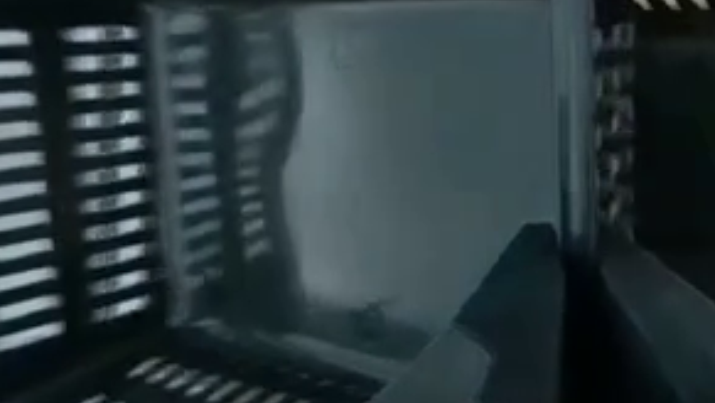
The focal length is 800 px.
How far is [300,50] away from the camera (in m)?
0.189

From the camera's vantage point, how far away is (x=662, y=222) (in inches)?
6.90

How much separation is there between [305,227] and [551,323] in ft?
0.411

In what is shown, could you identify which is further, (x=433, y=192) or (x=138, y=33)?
(x=138, y=33)

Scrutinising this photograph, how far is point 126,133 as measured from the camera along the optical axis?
21.1 cm

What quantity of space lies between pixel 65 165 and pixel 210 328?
5.3 centimetres

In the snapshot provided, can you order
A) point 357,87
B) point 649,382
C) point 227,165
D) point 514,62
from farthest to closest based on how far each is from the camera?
point 227,165, point 357,87, point 514,62, point 649,382

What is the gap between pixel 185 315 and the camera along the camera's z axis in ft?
0.721

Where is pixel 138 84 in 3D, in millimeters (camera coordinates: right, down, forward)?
(-54, -30, 212)

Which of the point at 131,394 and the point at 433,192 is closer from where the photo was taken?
the point at 433,192

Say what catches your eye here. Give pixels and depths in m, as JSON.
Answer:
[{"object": "black basket", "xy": [242, 148], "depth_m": 0.204}]

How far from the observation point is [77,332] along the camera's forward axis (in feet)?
0.673

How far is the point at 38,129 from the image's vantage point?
0.651 feet

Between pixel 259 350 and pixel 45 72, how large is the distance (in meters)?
0.083

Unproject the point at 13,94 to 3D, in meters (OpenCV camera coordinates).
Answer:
(-0.076, -0.025, 0.194)

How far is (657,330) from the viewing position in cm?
7.1

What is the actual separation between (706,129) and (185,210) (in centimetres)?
13.1

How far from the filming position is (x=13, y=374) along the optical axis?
0.635ft
